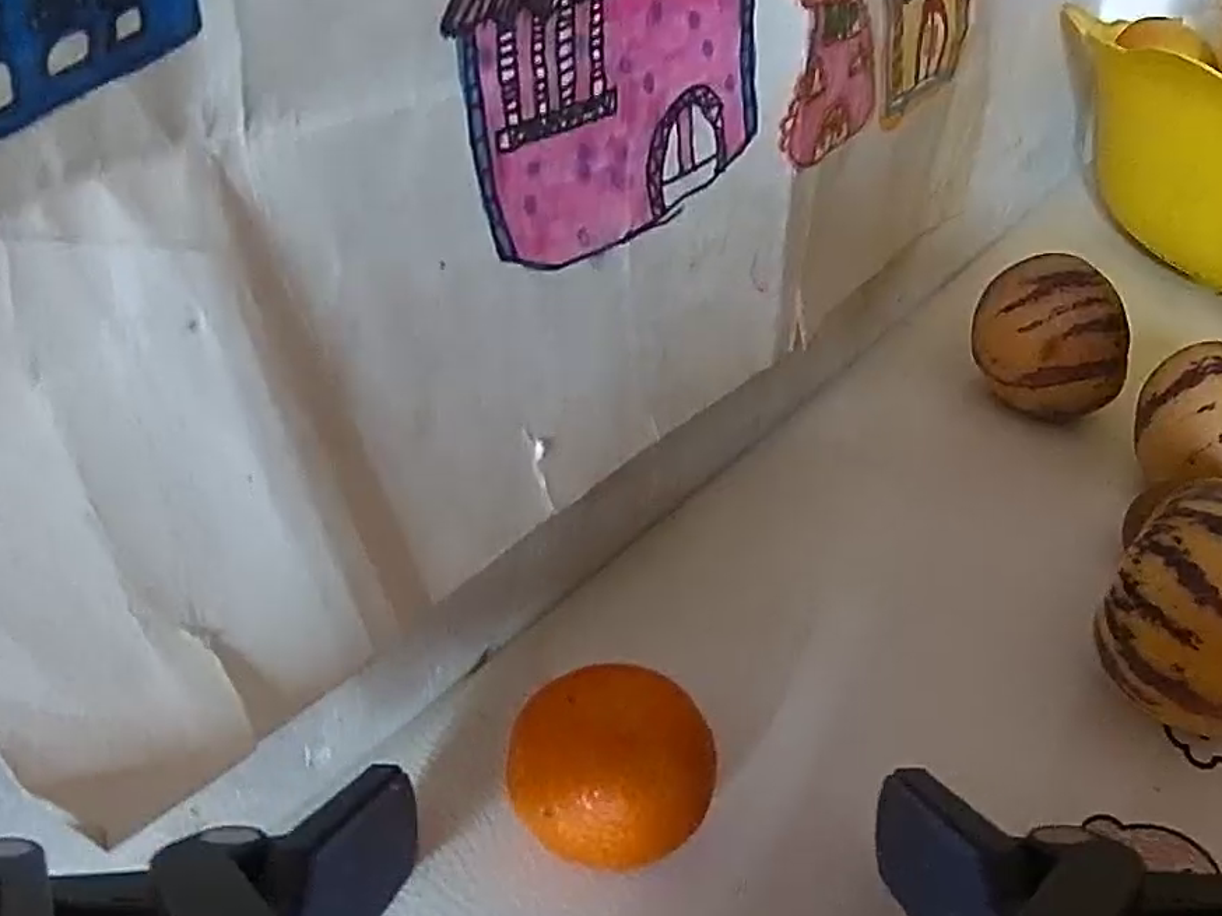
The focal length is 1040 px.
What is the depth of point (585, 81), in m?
0.156
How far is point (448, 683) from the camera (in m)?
0.189
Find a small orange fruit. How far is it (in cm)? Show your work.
Position in the image: (615, 761)
Opposite edges: (506, 767), (716, 767)
Apparent size = 716 − 506 = 210 px
Actual size ≈ 3.2 cm
Depth = focal length × actual size ÷ apparent size = 1040 × 3.2 ÷ 210 = 15.8 cm
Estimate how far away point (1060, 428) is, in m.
0.283
